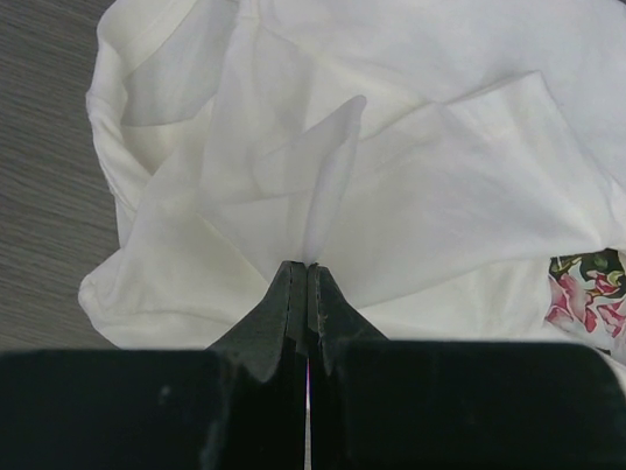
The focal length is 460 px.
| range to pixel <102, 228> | 233 mm |
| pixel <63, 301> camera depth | 235 mm |
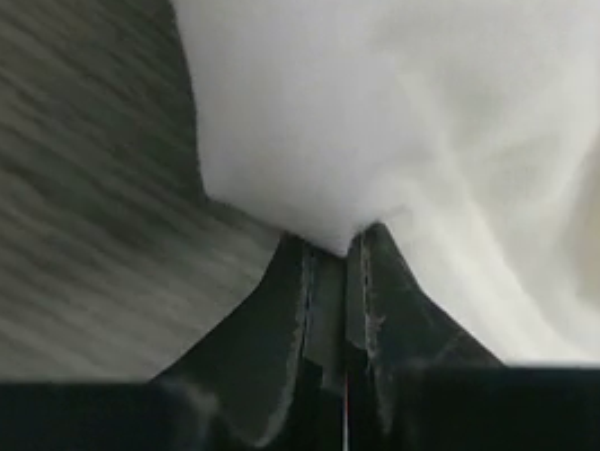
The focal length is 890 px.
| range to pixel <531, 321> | 183 mm |
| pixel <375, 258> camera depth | 124 mm |
